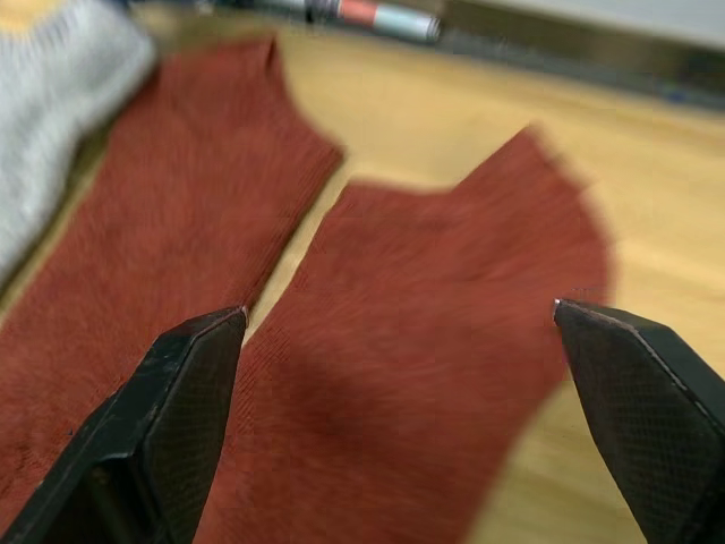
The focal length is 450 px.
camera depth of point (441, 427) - 13.0 centimetres.
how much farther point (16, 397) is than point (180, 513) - 8.7 centimetres.
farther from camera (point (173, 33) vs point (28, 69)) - Point (173, 33).
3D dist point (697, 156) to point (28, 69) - 27.0 centimetres.
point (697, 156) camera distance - 16.3 centimetres.
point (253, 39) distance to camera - 21.3 centimetres.
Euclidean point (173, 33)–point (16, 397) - 17.7 centimetres.
